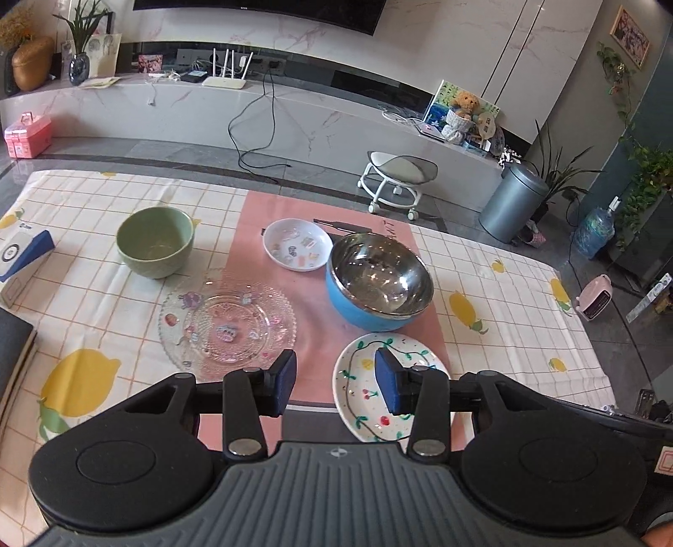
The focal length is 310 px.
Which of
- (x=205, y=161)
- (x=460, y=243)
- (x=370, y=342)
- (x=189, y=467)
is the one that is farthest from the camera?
(x=205, y=161)

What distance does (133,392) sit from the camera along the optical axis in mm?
233

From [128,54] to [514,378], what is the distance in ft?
6.536

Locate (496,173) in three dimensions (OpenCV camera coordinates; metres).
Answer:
(0.834, -0.565, 1.427)

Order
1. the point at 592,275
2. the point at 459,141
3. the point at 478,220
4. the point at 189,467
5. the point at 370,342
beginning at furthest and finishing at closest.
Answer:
1. the point at 592,275
2. the point at 478,220
3. the point at 459,141
4. the point at 370,342
5. the point at 189,467

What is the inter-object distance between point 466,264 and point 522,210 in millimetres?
1105

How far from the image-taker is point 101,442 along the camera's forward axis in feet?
0.162

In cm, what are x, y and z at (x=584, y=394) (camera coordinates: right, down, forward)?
(43.4, 19.8, 39.7)

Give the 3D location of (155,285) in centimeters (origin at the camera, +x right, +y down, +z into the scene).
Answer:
(-20.9, 0.5, 31.6)

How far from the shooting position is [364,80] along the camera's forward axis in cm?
132.5

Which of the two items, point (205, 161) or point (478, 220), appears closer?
point (205, 161)

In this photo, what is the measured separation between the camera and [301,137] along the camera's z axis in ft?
4.255

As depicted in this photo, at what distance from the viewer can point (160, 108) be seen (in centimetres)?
110.6

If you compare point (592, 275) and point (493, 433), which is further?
point (592, 275)

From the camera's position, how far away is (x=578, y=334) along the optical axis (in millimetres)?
500

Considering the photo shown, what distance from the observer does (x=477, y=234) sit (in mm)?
1443

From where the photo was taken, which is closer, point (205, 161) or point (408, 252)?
point (408, 252)

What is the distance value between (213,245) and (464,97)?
149.3 cm

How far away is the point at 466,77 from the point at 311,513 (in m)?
1.762

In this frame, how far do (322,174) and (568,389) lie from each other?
125.5 cm

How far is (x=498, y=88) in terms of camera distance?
128.3 cm

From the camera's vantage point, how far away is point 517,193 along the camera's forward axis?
4.256 feet

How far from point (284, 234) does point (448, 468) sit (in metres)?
0.398
